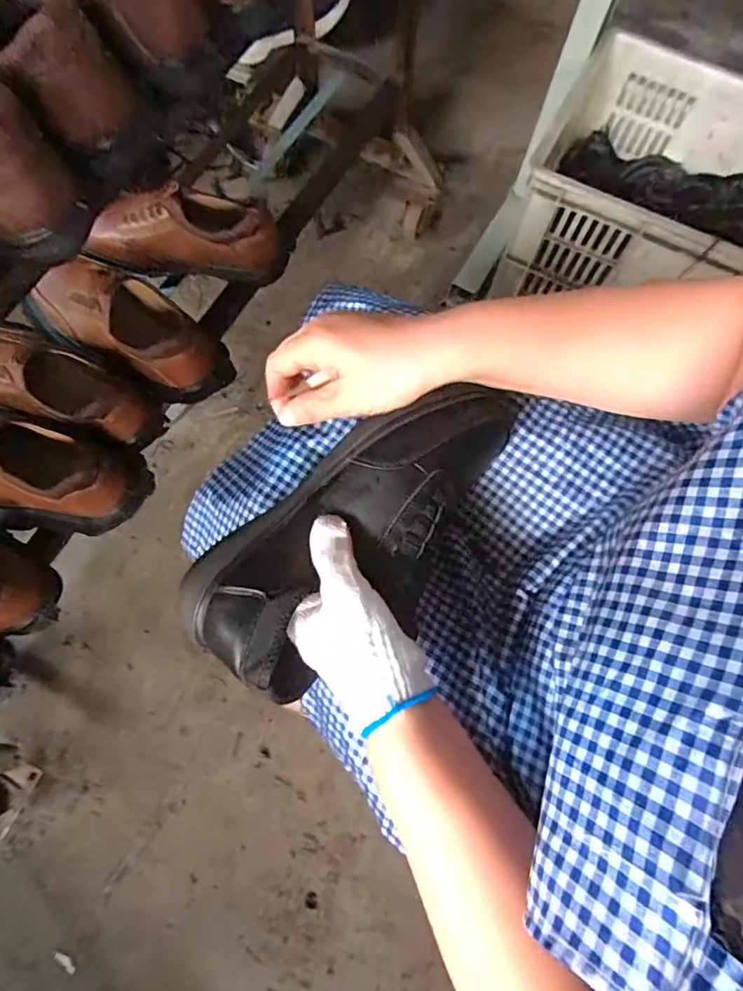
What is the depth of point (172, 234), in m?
0.633
